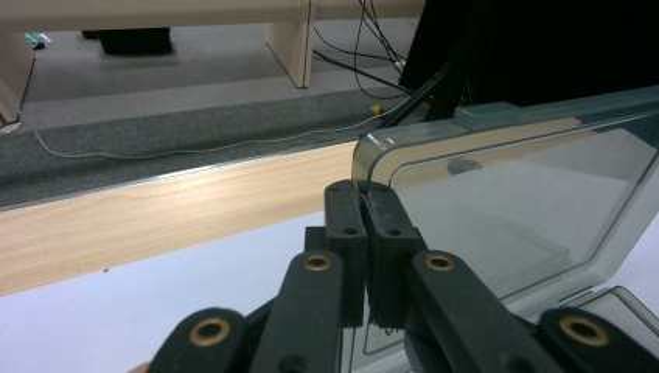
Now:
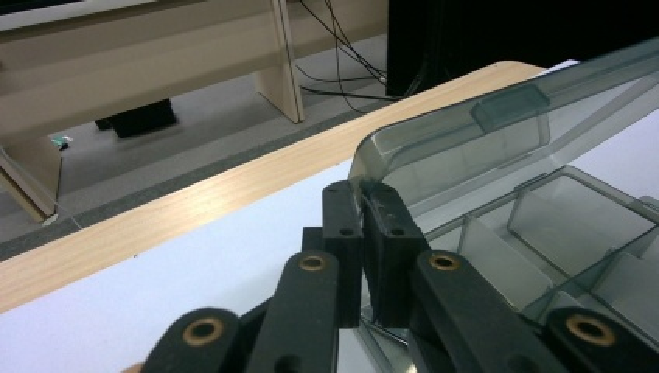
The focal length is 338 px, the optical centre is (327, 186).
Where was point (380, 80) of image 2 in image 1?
[395, 64]
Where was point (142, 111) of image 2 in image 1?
[136, 30]
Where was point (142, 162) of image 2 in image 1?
[126, 88]
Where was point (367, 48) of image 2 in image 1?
[393, 29]
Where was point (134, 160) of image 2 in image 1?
[117, 84]
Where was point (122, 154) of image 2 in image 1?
[104, 73]
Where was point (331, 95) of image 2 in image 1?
[342, 67]
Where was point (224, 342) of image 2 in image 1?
on the gripper
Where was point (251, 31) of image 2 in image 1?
out of view
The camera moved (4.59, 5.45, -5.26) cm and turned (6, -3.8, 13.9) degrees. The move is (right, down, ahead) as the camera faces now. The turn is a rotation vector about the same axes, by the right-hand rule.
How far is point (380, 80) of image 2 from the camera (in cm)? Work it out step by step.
In image 1: (395, 64)
Lens distortion: small
With the camera's turn undone = (395, 64) rotated by (-6, 3.8, -13.9) degrees = (389, 86)
Parallax in x = 389 − 380 = 9 px, too small to triangulate
Depth by eye ≈ 205.7 cm
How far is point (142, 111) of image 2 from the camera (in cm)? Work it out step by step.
In image 1: (136, 30)
Lens distortion: small
With the camera's turn undone = (136, 30) rotated by (-6, 3.8, -13.9) degrees = (145, 119)
Parallax in y = 119 − 111 = 8 px, too small to triangulate
Depth by eye ≈ 185.5 cm
